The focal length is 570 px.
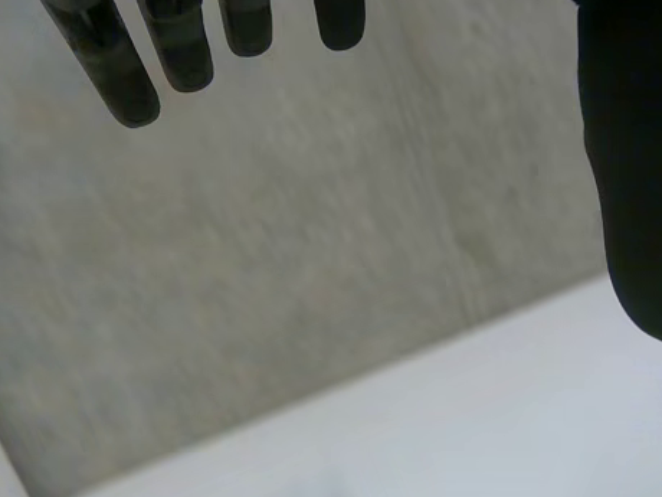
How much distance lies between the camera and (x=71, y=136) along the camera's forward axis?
0.61 metres

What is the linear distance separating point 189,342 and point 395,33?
16.96 inches

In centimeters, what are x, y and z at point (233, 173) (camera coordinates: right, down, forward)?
(-10.9, -8.5, 64.6)

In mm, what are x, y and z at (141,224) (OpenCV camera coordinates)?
(-210, -27, 637)

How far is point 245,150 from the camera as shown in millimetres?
644

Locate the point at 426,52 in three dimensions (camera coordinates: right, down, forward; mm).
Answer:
(113, -231, 661)

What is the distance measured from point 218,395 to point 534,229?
44.4cm

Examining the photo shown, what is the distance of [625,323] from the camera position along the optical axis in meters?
0.60

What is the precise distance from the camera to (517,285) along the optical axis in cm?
72.1

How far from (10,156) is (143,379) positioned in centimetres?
28.2

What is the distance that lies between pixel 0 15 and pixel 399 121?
0.43m

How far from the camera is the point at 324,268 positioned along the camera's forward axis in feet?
2.23

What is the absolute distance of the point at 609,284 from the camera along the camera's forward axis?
701 millimetres

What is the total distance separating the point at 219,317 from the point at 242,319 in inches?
1.05

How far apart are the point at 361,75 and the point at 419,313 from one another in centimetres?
29.6

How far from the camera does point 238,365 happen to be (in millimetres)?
678

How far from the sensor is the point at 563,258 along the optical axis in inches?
28.60

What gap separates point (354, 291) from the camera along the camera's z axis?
0.69m
